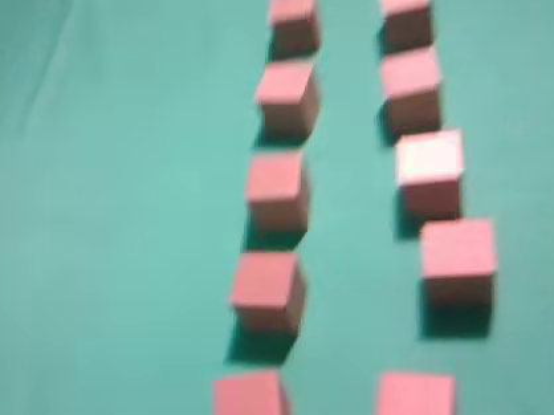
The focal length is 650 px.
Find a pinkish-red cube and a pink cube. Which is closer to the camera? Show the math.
Pinkish-red cube: at (277, 183), depth ≈ 35.3 cm
Pink cube: at (457, 249), depth ≈ 29.6 cm
Comparison: 29.6 < 35.3
Closer to the camera: pink cube
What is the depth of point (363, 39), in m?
0.454
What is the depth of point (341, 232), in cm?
35.8
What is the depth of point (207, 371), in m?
0.329
